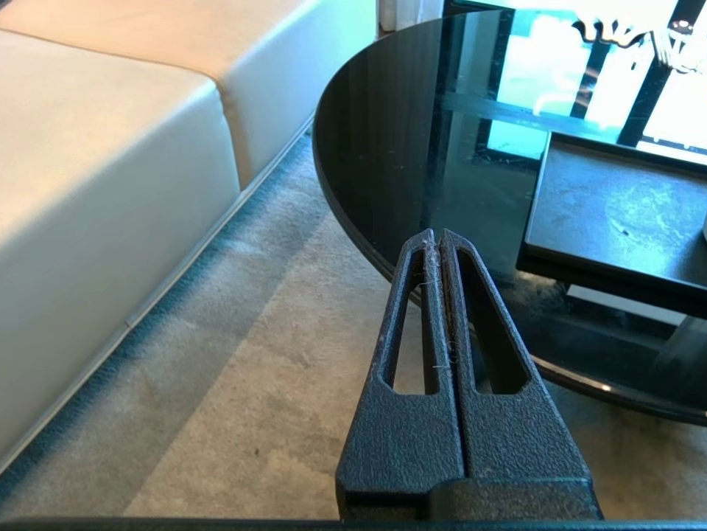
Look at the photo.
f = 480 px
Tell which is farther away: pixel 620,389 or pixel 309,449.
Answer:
Pixel 309,449
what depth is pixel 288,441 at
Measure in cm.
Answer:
Around 82.7 cm
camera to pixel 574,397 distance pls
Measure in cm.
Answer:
Around 85.7 cm
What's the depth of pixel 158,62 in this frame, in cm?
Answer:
Around 91.6 cm
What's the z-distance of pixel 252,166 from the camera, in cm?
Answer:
Around 108.8 cm
